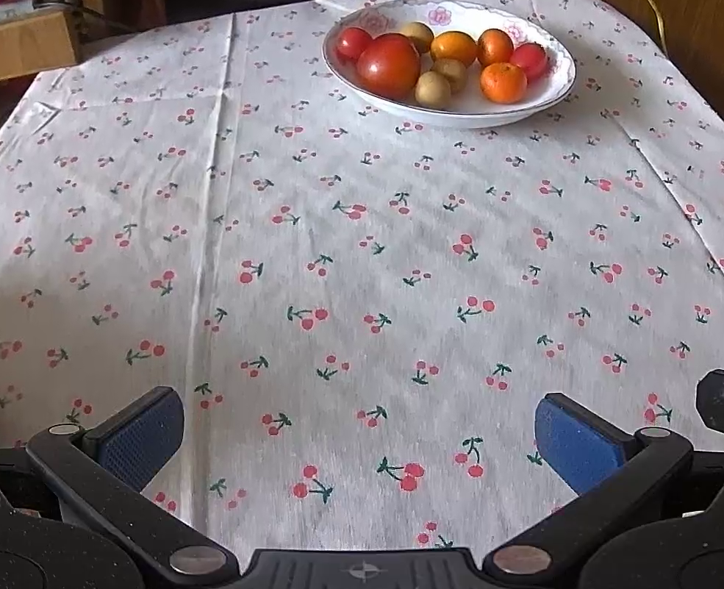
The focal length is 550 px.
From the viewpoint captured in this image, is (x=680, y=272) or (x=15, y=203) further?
(x=15, y=203)

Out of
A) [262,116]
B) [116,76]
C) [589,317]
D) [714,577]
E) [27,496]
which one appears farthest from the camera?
[116,76]

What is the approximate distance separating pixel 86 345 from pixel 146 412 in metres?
0.15

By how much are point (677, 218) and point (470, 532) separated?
9.21 inches

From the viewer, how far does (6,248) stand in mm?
280

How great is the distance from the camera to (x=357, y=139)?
1.141 ft

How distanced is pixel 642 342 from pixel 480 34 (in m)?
0.29

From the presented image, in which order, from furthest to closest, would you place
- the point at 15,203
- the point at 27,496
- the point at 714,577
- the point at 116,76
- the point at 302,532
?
the point at 116,76
the point at 15,203
the point at 302,532
the point at 27,496
the point at 714,577

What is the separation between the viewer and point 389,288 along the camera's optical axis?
271 mm

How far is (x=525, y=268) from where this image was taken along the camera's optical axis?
0.28 m

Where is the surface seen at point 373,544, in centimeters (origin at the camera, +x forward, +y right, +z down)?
(19.5, 0.4, 9.6)

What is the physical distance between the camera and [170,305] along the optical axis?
262 mm

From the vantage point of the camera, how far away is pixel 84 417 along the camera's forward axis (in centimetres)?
22.2

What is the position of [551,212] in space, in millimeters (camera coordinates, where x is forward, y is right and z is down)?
(305, 111, -47)

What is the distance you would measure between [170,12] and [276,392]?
448 mm

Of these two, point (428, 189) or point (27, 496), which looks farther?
point (428, 189)

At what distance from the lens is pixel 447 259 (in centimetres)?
28.4

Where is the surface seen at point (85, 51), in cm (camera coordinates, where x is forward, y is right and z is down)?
(43.8, -26.4, -22.8)

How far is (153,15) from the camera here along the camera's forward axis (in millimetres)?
474

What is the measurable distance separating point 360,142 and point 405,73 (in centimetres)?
5.6

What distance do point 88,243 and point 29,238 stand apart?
43 mm

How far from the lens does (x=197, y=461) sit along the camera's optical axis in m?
0.21

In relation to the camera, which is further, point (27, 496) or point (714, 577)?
point (27, 496)
